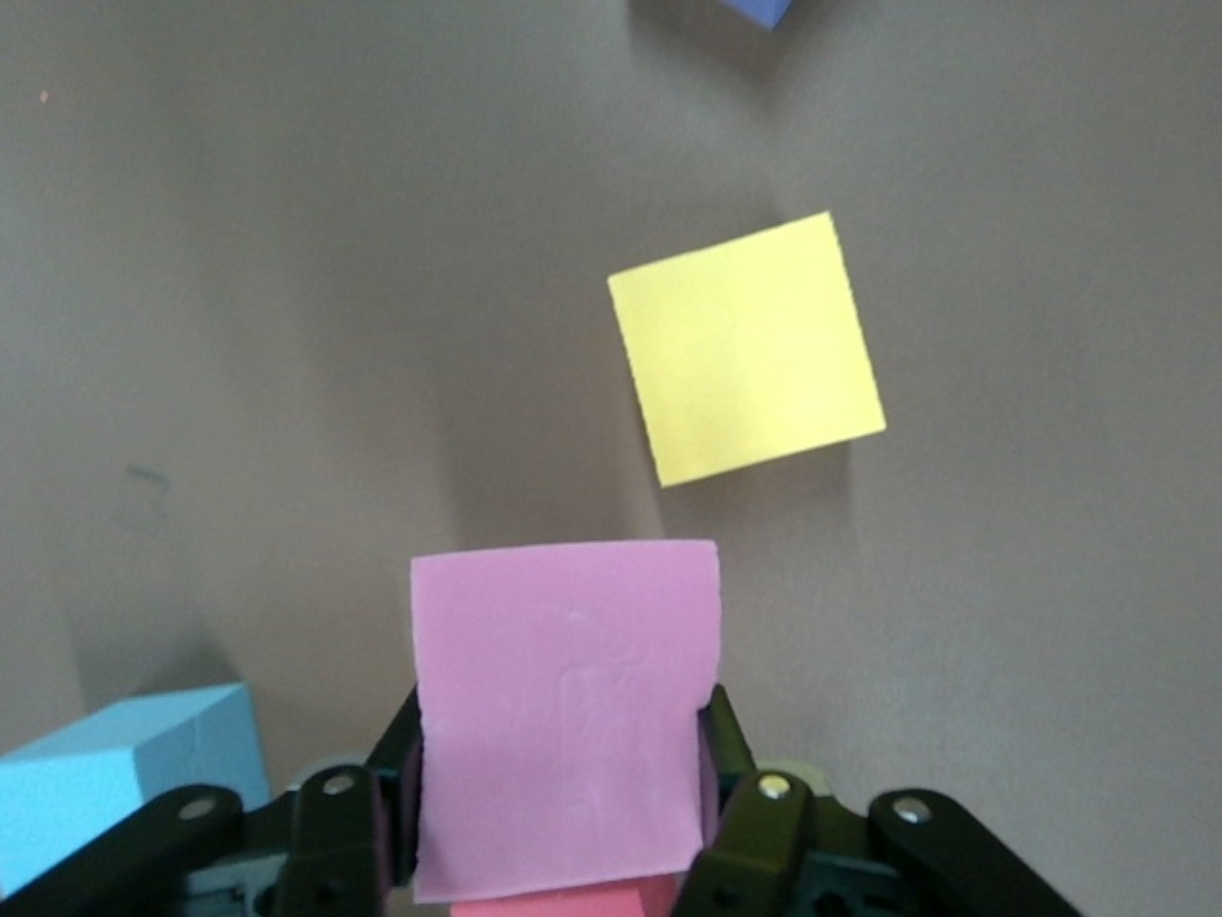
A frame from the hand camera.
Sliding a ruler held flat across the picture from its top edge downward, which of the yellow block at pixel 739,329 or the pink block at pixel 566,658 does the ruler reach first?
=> The yellow block
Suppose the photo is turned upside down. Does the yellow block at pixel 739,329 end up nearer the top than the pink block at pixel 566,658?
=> No
